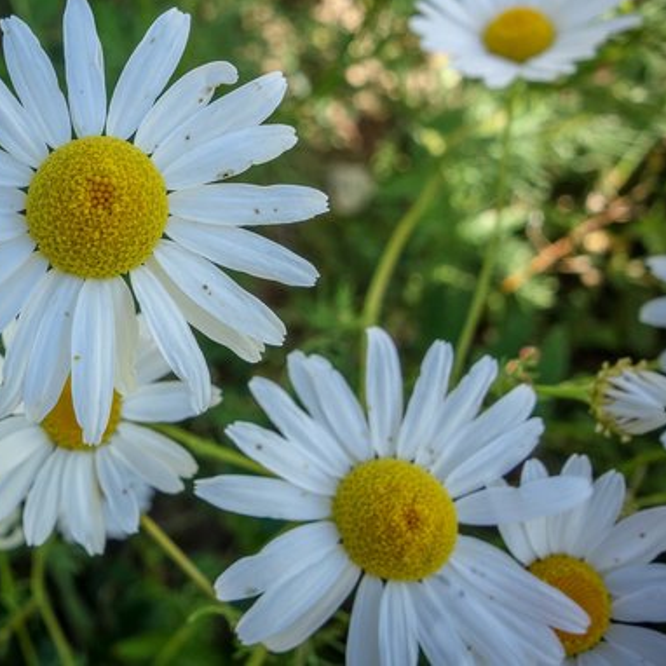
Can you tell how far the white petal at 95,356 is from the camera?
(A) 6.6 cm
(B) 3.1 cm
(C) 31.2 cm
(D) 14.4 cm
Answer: (D)
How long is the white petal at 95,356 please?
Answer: 1.5 cm.
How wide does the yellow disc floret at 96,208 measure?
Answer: 1.3 cm.
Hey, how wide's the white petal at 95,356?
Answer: 0.4 cm.
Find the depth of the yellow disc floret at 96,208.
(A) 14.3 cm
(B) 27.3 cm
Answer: (A)
